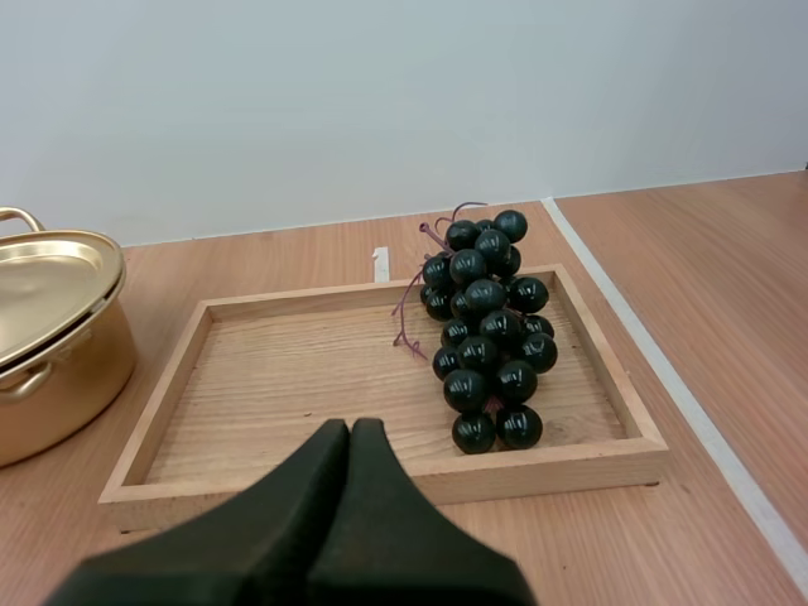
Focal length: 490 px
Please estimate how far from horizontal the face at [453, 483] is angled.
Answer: 83°
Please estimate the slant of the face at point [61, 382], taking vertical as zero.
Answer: 14°
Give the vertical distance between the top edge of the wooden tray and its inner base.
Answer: 16 mm
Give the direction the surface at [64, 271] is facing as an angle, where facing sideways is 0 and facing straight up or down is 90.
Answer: 80°
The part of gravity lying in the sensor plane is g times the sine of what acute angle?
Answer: 54°
